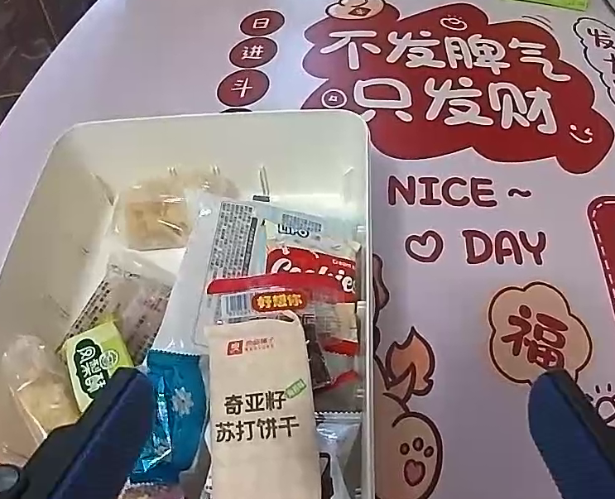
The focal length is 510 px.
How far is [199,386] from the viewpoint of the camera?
268mm

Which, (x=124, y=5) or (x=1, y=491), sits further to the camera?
(x=124, y=5)

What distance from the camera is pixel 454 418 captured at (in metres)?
0.309

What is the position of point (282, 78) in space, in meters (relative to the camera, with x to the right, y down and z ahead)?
(-0.028, -0.181, 0.519)

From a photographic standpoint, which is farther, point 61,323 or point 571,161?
point 571,161

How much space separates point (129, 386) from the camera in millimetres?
103

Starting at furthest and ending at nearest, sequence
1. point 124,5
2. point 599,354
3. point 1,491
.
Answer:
point 124,5, point 599,354, point 1,491

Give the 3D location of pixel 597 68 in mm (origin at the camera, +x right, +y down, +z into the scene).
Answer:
(342, -215, 506)

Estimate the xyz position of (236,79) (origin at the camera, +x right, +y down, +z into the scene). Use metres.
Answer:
(-0.078, -0.182, 0.524)

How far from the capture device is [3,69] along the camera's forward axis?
3.177 ft

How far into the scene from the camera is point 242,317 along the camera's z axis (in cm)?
29.6

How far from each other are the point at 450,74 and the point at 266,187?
0.815 feet

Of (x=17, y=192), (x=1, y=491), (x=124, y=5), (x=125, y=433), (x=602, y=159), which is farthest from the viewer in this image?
(x=124, y=5)

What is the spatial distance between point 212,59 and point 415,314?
14.94 inches

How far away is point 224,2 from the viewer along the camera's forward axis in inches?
24.92

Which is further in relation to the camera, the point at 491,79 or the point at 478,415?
the point at 491,79

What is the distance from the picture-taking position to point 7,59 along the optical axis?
949 millimetres

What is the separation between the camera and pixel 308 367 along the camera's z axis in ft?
0.843

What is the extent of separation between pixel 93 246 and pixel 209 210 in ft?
0.447

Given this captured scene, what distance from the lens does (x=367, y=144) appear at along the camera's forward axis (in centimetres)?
32.7

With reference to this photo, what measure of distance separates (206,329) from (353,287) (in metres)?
0.098

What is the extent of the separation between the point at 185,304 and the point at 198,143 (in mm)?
141

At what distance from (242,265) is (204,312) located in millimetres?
41
